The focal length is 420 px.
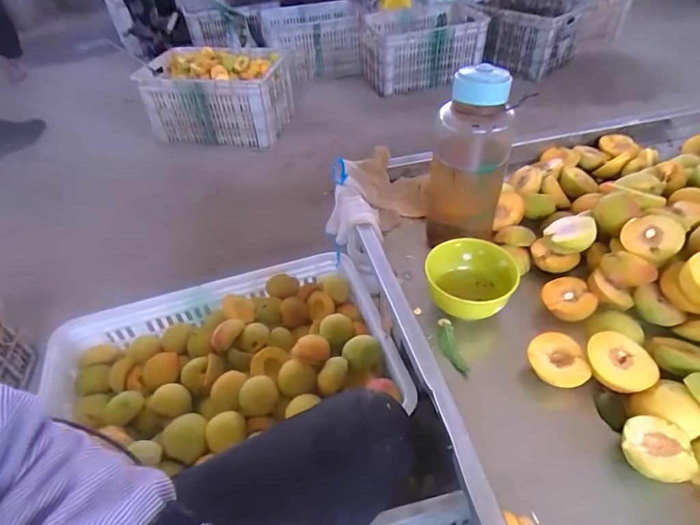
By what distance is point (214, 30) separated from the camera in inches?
80.16

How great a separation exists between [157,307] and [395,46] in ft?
4.869

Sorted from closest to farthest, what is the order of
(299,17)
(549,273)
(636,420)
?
(636,420)
(549,273)
(299,17)

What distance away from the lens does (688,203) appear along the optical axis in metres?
0.557

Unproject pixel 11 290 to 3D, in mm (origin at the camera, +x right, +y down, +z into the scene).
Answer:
(-1243, 104, 1549)

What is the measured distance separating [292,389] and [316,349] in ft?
0.231

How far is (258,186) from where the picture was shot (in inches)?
63.26

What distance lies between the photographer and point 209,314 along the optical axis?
79.2 cm

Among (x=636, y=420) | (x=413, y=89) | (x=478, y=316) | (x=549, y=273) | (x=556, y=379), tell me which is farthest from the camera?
(x=413, y=89)

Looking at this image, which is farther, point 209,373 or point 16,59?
point 16,59

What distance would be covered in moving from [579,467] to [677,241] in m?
0.281

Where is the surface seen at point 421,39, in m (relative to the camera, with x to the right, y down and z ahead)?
(0.300, -0.936, 1.775)

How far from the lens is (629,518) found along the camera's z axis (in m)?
0.381

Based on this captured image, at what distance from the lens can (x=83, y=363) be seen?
28.36 inches

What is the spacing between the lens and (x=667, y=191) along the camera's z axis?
59.1 cm

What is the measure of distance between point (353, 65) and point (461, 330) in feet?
6.484

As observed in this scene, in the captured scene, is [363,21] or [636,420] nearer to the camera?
[636,420]

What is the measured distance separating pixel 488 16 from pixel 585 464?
194.0cm

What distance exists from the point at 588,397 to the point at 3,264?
189.0cm

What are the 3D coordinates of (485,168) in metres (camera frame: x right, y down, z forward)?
(0.168, -0.116, 0.522)

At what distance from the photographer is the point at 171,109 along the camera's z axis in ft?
5.076

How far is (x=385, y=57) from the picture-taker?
1.821 meters

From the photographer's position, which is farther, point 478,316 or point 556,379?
point 478,316
